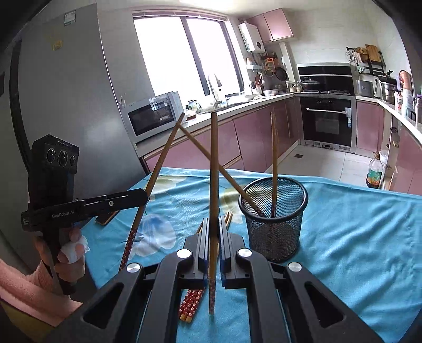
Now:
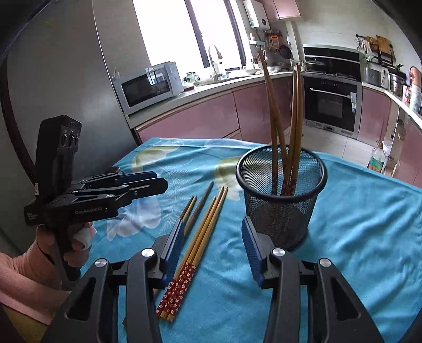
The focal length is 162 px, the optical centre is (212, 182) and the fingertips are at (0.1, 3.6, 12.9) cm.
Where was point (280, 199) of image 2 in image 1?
[272, 220]
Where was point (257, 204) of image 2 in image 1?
[257, 226]
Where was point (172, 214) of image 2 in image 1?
[186, 236]
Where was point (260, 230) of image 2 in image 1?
[260, 245]
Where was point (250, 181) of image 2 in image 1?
[250, 208]
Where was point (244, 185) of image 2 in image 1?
[244, 211]
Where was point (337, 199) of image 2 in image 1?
[326, 215]
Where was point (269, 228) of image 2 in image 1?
[266, 242]
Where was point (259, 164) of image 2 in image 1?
[258, 192]
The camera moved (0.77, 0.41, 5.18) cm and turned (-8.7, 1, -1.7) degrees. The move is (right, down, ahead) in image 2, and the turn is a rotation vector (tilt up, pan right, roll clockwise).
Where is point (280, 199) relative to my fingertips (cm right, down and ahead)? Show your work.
Same point in image 1: (272, 220)
Lens distortion: small
Corrected for the turn = (272, 220) rotated by (8.7, -1, 1.7) degrees = (267, 196)
Parallax in x = 267 - 280 = -13 px
Pixels from centre = 267 - 212 = 55 px
Depth = (focal length * move right - pixels from centre * move ahead) / parallax = (162 * 0.77 - 55 * 5.18) / (-13) = (124.74 - 284.9) / (-13) = -160.16 / (-13) = 12.3 cm
Right of the camera ~ 5.6 cm
Down from the camera ~ 1.3 cm
Offset = (right, down, depth) - fingertips = (5.6, 1.3, 12.3) - (0.1, 3.6, 12.9) = (5.5, -2.3, -0.6) cm
Is that point where the fingertips would close? no
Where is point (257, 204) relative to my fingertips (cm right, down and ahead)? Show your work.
Same point in image 1: (257, 226)
Lens distortion: small
Corrected for the turn = (257, 226) rotated by (8.7, -1, 1.7) degrees = (252, 202)
Parallax in x = 252 - 257 = -5 px, too small to triangulate
Depth ~ 13.7 cm
Right of the camera ~ 4.0 cm
Down from the camera ~ 1.9 cm
Offset = (right, down, depth) - fingertips = (4.0, 1.9, 13.7) - (0.1, 3.6, 12.9) = (3.9, -1.7, 0.8) cm
Is that point where the fingertips would close? maybe
